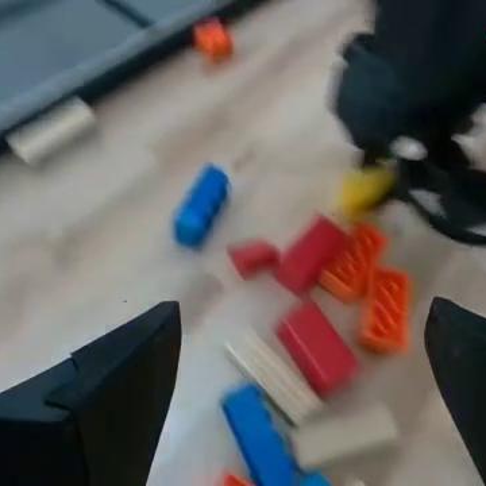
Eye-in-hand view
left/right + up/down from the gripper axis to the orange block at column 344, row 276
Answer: right by 5.7 cm, down by 8.7 cm
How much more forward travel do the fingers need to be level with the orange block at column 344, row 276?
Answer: 22.8 cm
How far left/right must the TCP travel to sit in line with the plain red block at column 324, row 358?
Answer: right by 3.4 cm
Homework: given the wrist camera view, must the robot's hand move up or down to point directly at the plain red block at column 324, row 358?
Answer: down
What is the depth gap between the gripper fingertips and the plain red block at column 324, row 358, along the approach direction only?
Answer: 16.7 cm
